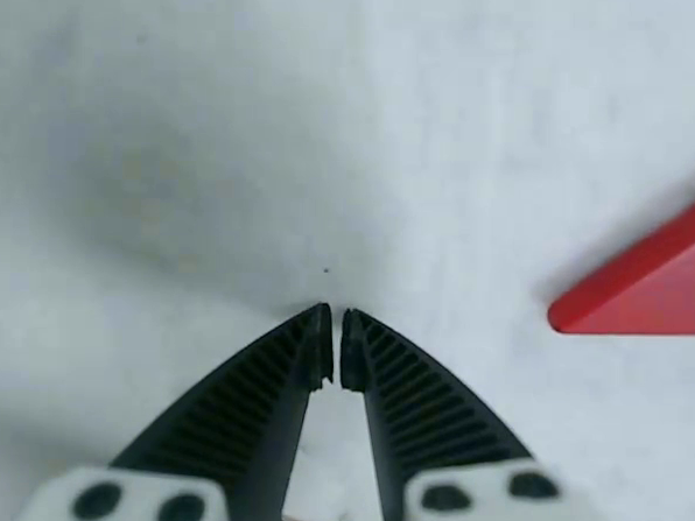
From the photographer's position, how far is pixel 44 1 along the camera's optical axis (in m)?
0.092

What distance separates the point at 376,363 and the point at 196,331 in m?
0.049

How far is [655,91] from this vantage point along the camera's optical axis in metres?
0.089

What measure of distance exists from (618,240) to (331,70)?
0.066 meters

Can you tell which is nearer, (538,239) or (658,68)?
(658,68)

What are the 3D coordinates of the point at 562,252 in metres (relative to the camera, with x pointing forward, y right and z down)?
(0.108, 0.045, -0.002)

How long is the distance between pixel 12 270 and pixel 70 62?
5.6 cm

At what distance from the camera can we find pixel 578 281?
11.2cm

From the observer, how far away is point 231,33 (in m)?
0.092

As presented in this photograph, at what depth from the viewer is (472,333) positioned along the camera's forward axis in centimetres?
12.3

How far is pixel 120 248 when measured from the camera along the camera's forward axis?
0.119 metres

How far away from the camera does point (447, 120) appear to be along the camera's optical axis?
0.314 ft

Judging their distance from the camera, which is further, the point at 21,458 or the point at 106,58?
the point at 21,458

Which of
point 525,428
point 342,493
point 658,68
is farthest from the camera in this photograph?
point 342,493

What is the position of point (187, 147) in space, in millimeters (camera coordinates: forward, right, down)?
(104, -32, -22)

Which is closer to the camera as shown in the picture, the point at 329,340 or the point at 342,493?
the point at 329,340

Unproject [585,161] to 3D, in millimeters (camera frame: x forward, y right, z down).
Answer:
(97, 44, -18)

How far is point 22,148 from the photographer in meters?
0.108

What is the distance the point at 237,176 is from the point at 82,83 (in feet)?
0.107

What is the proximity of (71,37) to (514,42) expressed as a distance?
7.8cm

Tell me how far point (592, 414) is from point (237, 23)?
4.78 inches

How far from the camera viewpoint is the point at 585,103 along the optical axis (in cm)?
9.1

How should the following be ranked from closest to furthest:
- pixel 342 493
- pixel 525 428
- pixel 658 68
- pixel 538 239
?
pixel 658 68 < pixel 538 239 < pixel 525 428 < pixel 342 493
